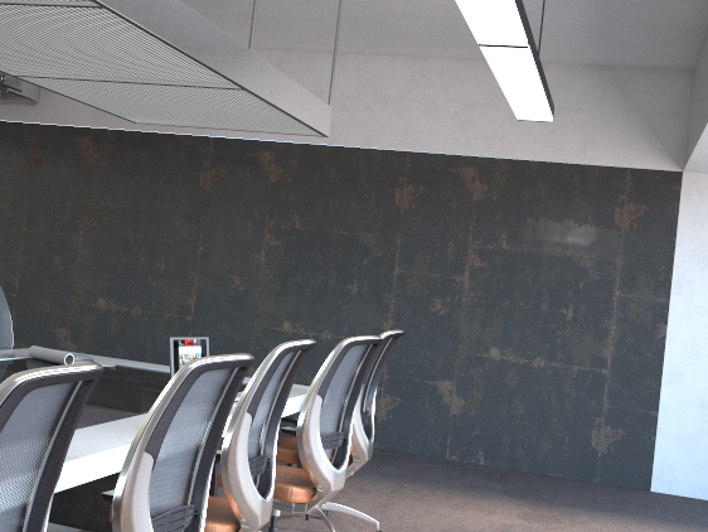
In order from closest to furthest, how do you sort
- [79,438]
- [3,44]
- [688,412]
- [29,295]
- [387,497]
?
[79,438], [3,44], [387,497], [688,412], [29,295]

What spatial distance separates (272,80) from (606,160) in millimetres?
4135

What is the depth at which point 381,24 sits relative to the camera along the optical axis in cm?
851

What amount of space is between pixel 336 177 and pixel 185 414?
664 centimetres

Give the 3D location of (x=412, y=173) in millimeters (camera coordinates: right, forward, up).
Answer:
(495, 9596, 792)

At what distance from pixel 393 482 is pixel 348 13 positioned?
135 inches

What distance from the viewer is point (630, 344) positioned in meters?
9.16

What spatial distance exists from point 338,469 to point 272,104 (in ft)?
6.65

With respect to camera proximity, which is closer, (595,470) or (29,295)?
(595,470)

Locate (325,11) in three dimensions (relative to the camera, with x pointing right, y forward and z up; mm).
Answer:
(-211, 8262, 1886)

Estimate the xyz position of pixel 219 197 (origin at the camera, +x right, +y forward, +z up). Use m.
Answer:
(-1.21, 9.97, 0.62)

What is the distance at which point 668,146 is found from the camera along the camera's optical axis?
9.14 m

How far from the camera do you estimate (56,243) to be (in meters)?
10.3

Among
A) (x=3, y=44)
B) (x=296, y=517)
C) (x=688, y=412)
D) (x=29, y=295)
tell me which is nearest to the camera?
(x=3, y=44)

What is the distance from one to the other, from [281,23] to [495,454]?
392 centimetres

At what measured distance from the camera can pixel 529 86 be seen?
5598 millimetres

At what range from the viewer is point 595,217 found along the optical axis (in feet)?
30.3

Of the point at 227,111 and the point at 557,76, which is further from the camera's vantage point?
the point at 557,76

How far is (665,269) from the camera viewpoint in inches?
359

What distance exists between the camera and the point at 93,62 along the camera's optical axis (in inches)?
210

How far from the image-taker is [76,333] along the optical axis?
10239 millimetres

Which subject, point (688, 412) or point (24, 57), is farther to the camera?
point (688, 412)

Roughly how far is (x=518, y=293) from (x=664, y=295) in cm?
113
